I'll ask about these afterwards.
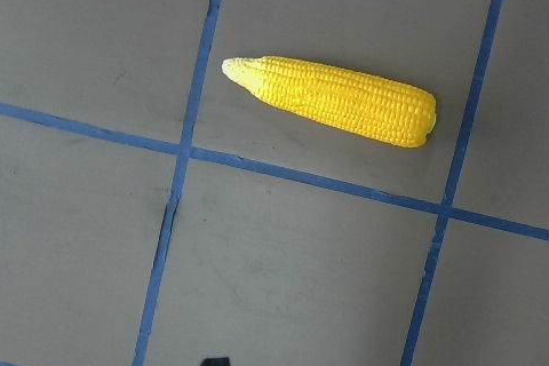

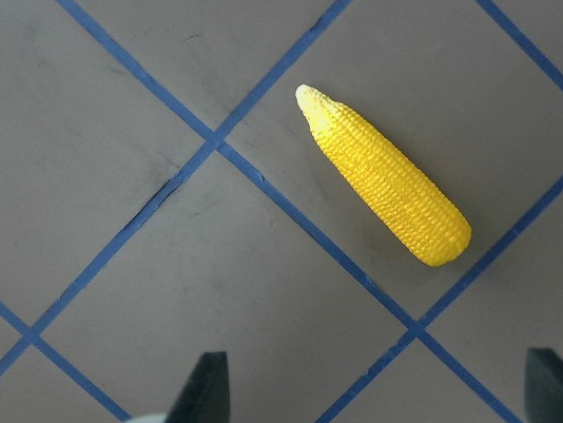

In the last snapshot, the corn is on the right.
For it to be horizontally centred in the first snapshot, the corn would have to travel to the left.
